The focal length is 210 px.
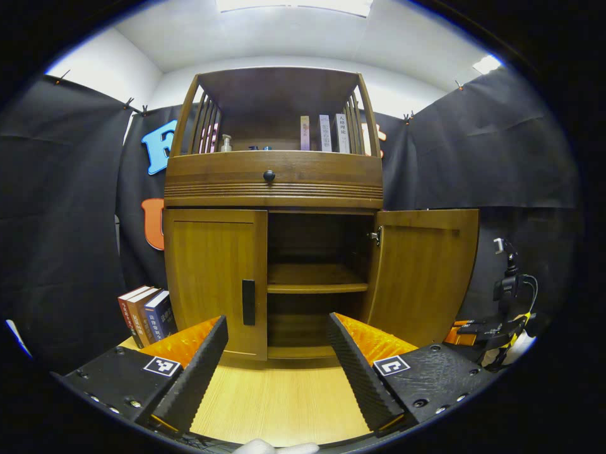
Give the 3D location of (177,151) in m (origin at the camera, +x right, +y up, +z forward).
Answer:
(-0.347, 0.246, 0.451)

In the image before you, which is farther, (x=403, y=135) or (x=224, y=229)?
(x=403, y=135)

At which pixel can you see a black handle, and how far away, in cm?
[247,302], 44.3 cm

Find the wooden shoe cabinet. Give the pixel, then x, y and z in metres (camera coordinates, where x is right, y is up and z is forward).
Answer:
(273, 189), at (-0.069, 0.099, 0.458)

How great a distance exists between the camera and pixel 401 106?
1089 mm

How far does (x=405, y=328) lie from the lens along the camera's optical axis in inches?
12.95

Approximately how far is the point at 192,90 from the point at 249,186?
1.538ft

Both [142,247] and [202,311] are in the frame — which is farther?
[142,247]

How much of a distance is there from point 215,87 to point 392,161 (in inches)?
40.78

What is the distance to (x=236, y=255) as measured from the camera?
459 millimetres

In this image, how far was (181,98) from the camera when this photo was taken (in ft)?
2.772

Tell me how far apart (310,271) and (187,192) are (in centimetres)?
45.8

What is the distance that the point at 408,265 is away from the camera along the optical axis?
36.0 centimetres

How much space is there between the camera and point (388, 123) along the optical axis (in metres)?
1.086

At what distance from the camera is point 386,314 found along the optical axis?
15.95 inches

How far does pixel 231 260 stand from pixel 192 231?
0.418ft

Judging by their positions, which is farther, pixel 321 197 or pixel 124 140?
pixel 124 140

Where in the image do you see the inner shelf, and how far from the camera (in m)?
[316,277], 0.578 m

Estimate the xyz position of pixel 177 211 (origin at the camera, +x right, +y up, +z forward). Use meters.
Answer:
(-0.312, 0.046, 0.434)

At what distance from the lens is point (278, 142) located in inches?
32.74

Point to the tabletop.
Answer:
(273, 397)
